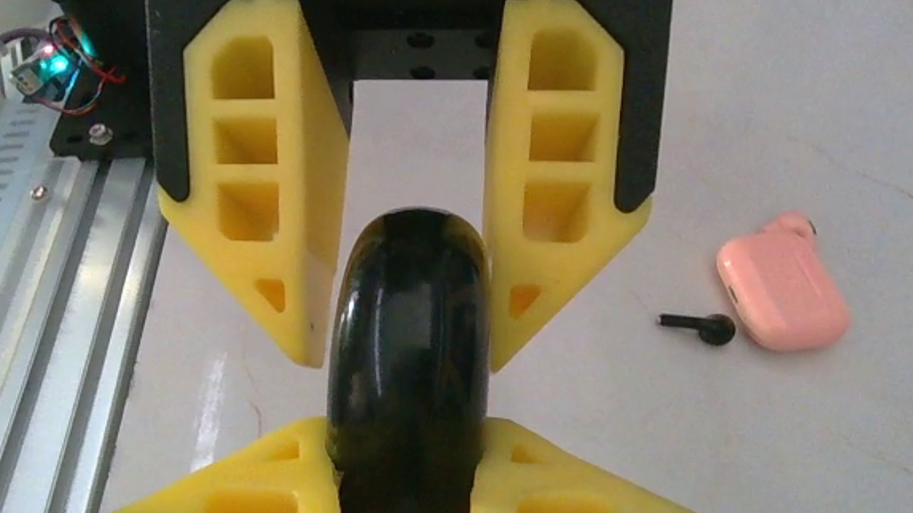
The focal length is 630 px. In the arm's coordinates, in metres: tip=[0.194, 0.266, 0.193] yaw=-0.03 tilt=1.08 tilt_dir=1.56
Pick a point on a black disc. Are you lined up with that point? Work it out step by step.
Black disc: pixel (408, 314)
Where the gripper would land, going straight down: (409, 458)
Offset right in the picture ≈ 0.001 m
Offset up in the picture ≈ 0.008 m
Picture right, in the arm's axes = (cos(yaw), sin(yaw)) = (cos(-0.03), sin(-0.03)) = (1.000, -0.030)
Picture up, in the arm's axes = (-sin(yaw), cos(yaw)) = (0.030, 1.000)
Move = offset right × picture right + offset up × picture up = 0.001 × (1.000, -0.030) + 0.008 × (0.030, 1.000) = (0.001, 0.008) m
Goal = tip + move = (0.194, 0.266) + (0.001, 0.008) = (0.195, 0.274) m
Distance to move = √(0.001² + 0.008²) = 0.008 m
Lined up (within 0.02 m)? 0.008 < 0.02, so yes
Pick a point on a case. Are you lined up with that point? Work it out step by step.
Case: pixel (779, 295)
Where the gripper would land, going straight down: (409, 458)
Offset right in the picture ≈ 0.164 m
Offset up in the picture ≈ 0.115 m
Picture right, in the arm's axes = (cos(yaw), sin(yaw)) = (cos(-0.03), sin(-0.03)) = (1.000, -0.030)
Picture up, in the arm's axes = (-sin(yaw), cos(yaw)) = (0.030, 1.000)
Move = offset right × picture right + offset up × picture up = 0.164 × (1.000, -0.030) + 0.115 × (0.030, 1.000) = (0.167, 0.110) m
Goal = tip + move = (0.194, 0.266) + (0.167, 0.110) = (0.361, 0.376) m
Distance to move = √(0.167² + 0.110²) = 0.200 m
Lined up (within 0.02 m)? 0.200 ≥ 0.02, so no
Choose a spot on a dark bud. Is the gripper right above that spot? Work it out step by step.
Dark bud: pixel (698, 325)
Where the gripper would land, going straight down: (409, 458)
Offset right in the picture ≈ 0.128 m
Offset up in the picture ≈ 0.106 m
Picture right, in the arm's axes = (cos(yaw), sin(yaw)) = (cos(-0.03), sin(-0.03)) = (1.000, -0.030)
Picture up, in the arm's axes = (-sin(yaw), cos(yaw)) = (0.030, 1.000)
Move = offset right × picture right + offset up × picture up = 0.128 × (1.000, -0.030) + 0.106 × (0.030, 1.000) = (0.131, 0.102) m
Goal = tip + move = (0.194, 0.266) + (0.131, 0.102) = (0.325, 0.368) m
Distance to move = √(0.131² + 0.102²) = 0.166 m
Lined up (within 0.02 m)? 0.166 ≥ 0.02, so no
